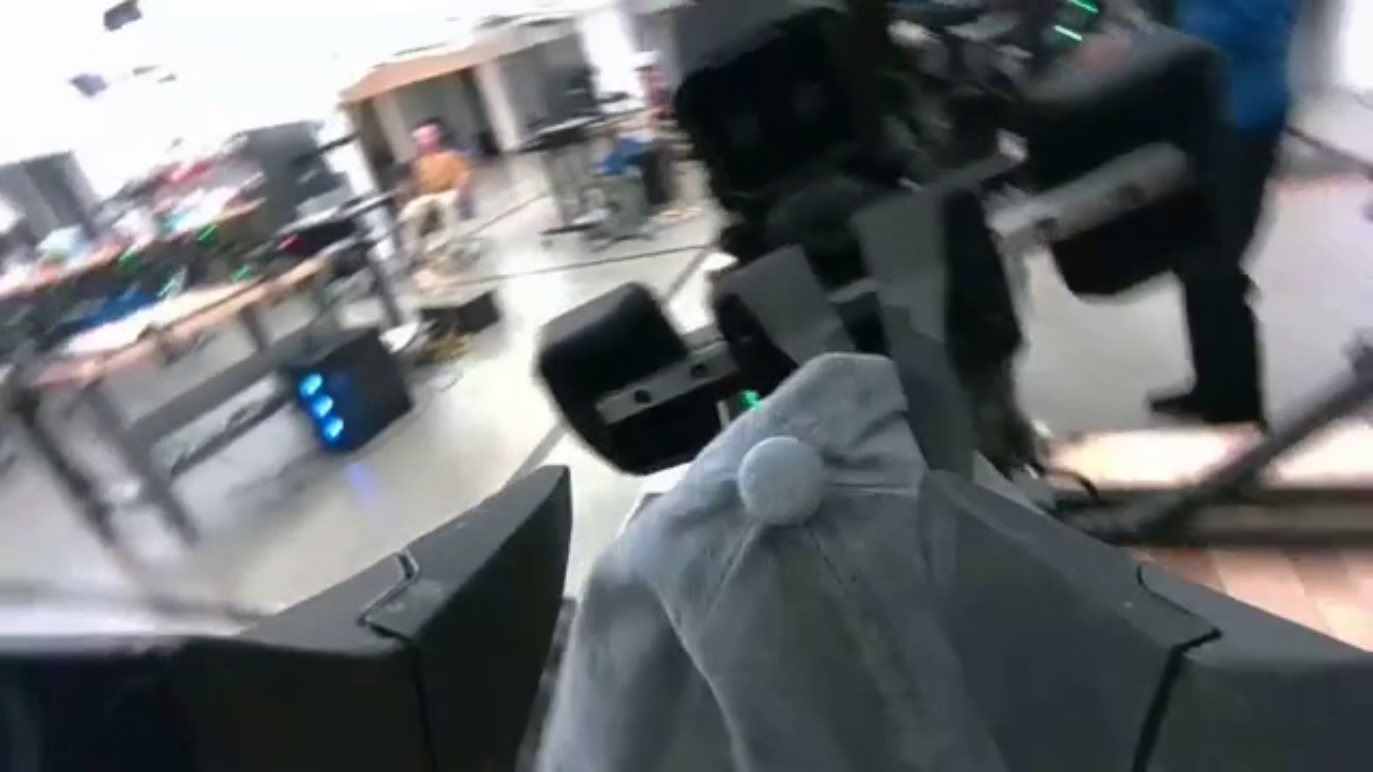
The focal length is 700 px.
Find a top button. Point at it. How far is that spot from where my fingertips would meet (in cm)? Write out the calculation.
Where the fingertips would meet: at (755, 512), depth ≈ 11.0 cm
Top button: at (779, 468), depth ≈ 12.9 cm
Ahead = object depth − fingertip depth = 12.9 − 11.0 = 1.9 cm
Right of the fingertips ≈ 0.6 cm
Down from the fingertips ≈ -0.5 cm
Straight-line distance = √(ahead² + right² + down²) = √(1.9² + 0.6² + (-0.5)²) = 2.1 cm
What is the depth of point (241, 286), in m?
3.279
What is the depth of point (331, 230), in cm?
400.9
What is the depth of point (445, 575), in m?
0.069
